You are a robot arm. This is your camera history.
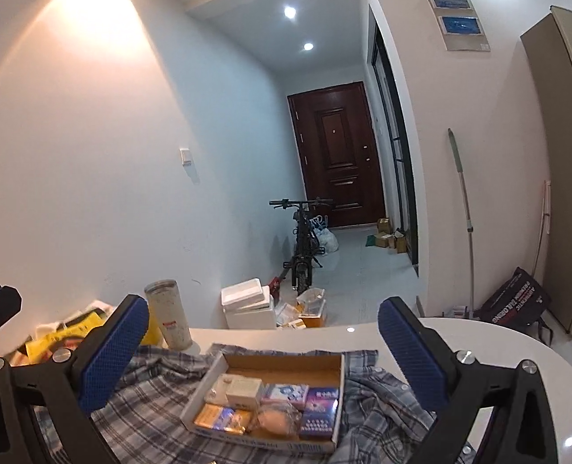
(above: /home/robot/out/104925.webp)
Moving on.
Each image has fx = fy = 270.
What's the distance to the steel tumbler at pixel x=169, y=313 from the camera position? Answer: ~56.7 cm
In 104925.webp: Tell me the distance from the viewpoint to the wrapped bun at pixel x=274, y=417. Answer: ~33.2 cm
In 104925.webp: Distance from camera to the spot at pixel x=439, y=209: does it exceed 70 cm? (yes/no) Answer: Yes
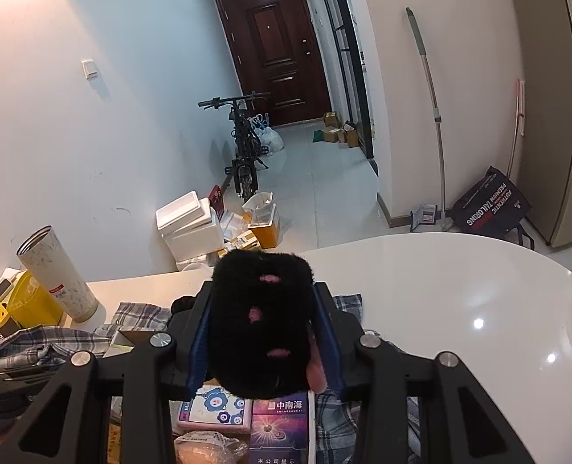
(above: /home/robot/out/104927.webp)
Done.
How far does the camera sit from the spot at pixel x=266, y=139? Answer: ~270.1 cm
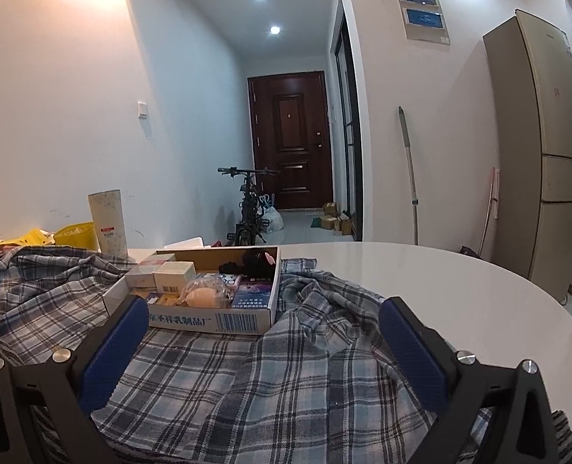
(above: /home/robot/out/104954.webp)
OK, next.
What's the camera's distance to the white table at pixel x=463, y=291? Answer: ~36.4 cm
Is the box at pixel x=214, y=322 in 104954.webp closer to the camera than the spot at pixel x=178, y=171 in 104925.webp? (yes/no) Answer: Yes
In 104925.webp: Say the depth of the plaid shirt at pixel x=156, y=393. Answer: ~43.1 cm
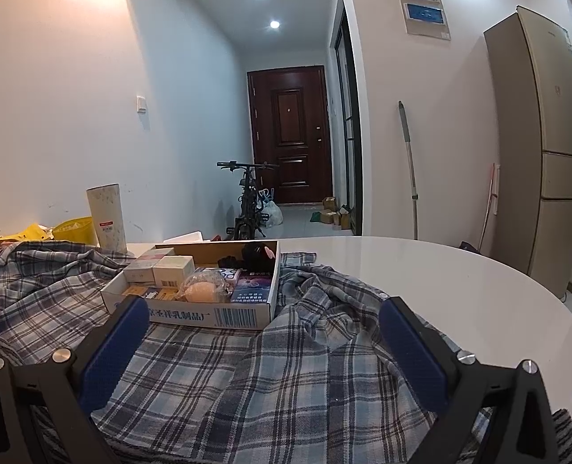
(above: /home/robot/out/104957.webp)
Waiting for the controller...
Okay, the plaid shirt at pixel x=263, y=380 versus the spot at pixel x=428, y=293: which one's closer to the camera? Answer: The plaid shirt at pixel x=263, y=380
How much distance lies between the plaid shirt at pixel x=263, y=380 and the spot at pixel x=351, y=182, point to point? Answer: ~281.7 cm
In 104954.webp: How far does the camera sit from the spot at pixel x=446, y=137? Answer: ~138.9 cm
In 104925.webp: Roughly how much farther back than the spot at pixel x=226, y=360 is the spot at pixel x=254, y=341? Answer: ~11.1 cm
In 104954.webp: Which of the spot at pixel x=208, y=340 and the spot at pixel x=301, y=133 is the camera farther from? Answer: The spot at pixel x=301, y=133
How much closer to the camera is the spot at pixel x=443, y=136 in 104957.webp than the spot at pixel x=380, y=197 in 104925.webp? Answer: 262.1 cm
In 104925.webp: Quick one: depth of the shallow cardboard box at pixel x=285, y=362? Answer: ~46.9 cm
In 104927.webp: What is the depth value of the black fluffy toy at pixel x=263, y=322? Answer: ~8.9 cm
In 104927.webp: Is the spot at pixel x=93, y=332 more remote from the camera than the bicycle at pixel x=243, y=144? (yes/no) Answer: No
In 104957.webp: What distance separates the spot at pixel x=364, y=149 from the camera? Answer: ~164.2 cm
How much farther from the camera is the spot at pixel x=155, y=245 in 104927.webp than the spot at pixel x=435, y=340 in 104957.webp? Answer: 124.4 cm
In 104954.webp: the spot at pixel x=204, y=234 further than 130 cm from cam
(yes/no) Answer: Yes
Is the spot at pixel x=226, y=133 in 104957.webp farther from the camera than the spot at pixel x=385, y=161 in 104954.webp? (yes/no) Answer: Yes
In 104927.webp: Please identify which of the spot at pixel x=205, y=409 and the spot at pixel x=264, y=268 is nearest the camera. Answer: The spot at pixel x=264, y=268
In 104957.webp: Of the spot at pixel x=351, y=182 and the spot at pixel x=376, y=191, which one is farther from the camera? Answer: The spot at pixel x=351, y=182
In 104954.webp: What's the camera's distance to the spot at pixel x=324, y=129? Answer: ~398.6 cm
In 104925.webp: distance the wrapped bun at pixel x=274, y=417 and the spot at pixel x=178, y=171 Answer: ~130.6 cm
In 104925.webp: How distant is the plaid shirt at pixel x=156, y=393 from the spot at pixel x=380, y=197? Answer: ~404.4 cm
